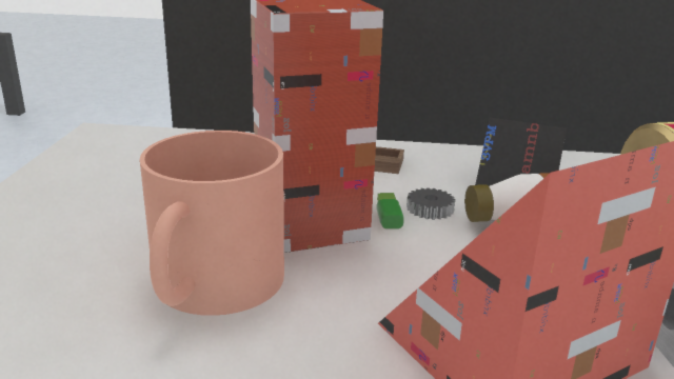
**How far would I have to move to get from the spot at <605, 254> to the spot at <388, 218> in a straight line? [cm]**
23.1 cm

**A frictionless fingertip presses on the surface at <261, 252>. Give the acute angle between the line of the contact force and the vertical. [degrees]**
90°

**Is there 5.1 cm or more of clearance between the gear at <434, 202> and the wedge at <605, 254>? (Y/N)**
Y

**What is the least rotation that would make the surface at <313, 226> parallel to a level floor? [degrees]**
90°

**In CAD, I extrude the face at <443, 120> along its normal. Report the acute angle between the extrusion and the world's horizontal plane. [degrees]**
0°

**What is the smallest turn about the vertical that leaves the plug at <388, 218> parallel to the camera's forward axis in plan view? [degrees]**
5°

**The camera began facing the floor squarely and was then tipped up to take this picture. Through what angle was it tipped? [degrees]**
65°

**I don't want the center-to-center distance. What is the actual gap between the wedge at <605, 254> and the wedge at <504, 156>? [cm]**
12.9 cm

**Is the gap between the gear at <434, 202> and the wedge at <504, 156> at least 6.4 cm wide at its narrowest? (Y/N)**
N

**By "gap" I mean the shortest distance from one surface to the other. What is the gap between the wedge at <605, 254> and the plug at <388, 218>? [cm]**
9.5 cm

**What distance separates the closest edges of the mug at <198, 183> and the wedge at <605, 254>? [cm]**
7.4 cm

